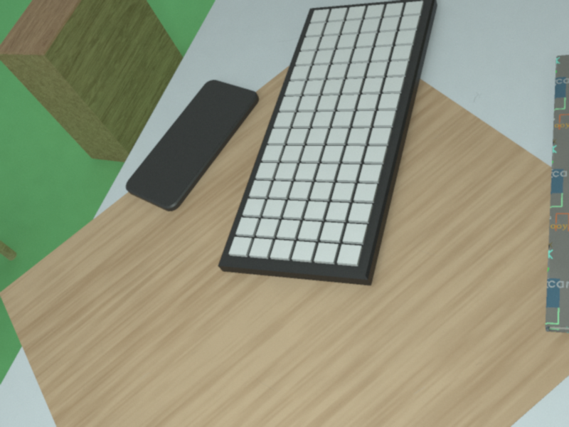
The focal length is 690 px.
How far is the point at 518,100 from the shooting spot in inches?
22.52

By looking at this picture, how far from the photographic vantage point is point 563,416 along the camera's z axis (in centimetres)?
42.9

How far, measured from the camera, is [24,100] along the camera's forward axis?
2.361 m

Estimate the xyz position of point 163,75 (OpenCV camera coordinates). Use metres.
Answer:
(-0.353, -0.403, 2.033)

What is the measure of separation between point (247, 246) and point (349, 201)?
9.1 cm

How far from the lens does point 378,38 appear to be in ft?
2.119

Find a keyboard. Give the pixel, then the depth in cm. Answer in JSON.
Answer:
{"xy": [333, 146], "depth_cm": 59.2}

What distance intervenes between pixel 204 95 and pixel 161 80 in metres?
1.381

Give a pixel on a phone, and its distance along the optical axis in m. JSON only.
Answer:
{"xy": [191, 144], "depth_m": 0.668}

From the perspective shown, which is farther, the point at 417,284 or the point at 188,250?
the point at 188,250

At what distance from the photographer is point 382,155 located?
1.864 feet

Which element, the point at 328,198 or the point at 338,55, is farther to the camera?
the point at 338,55

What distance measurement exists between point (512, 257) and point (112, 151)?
63.95 inches

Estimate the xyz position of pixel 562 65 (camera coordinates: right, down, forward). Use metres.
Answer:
(0.226, -0.120, 0.564)

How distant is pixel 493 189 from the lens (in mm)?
534

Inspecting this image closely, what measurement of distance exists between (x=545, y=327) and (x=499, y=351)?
34mm

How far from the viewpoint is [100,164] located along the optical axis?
2.040 metres

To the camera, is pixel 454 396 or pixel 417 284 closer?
pixel 454 396

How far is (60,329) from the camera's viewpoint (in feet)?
1.999
